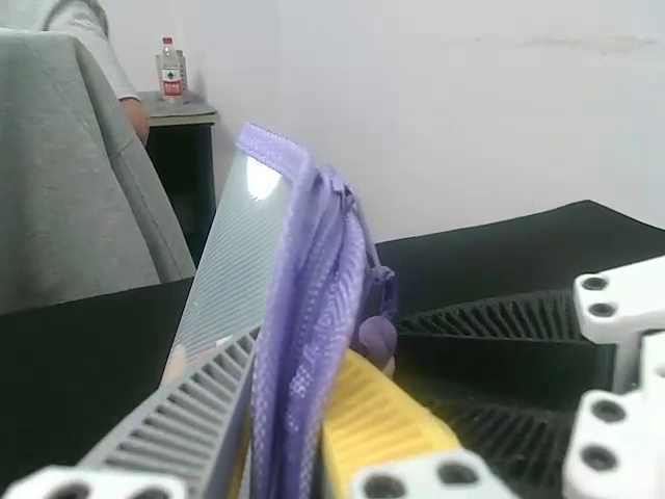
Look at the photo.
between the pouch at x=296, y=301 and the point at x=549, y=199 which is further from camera The more distant is the point at x=549, y=199.
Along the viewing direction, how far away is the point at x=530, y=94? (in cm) It's about 78.1 centimeters away.
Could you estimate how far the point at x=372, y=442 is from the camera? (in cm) It's about 8.1 centimeters away.
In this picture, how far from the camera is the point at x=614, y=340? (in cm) That's 12.8 centimeters.
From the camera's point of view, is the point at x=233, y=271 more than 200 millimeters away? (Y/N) N.
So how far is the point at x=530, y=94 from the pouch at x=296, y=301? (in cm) They're about 80.8 centimeters apart.
